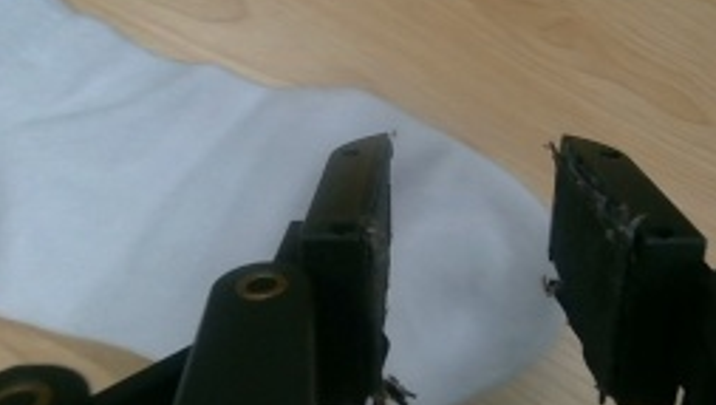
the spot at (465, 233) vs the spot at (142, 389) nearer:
spot at (142, 389)
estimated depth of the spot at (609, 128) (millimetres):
195
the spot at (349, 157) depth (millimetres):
101
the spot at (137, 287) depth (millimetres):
166
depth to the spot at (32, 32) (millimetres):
186
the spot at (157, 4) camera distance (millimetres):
193
